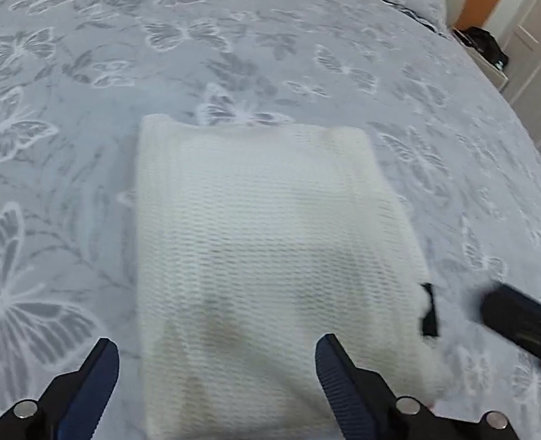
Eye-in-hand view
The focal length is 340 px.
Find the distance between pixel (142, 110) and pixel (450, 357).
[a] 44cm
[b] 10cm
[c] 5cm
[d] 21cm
a
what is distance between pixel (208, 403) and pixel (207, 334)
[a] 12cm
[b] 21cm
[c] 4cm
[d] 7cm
c
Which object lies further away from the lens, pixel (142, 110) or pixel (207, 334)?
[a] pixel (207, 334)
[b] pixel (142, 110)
b
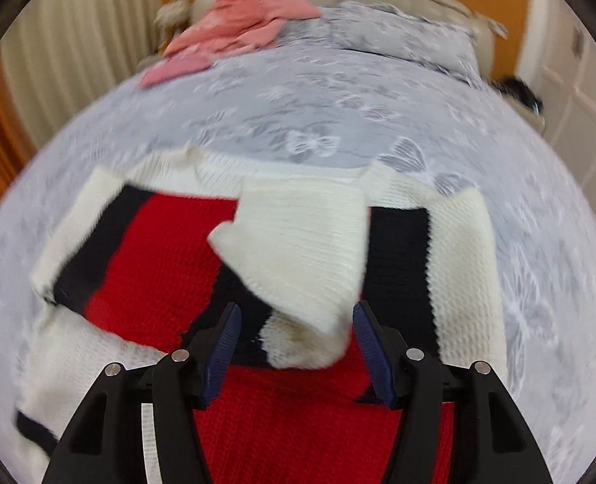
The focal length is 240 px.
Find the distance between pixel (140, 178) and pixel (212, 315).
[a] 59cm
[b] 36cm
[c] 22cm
c
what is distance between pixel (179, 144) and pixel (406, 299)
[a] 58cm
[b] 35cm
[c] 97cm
b
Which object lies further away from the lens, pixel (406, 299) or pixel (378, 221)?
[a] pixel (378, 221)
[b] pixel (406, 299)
a
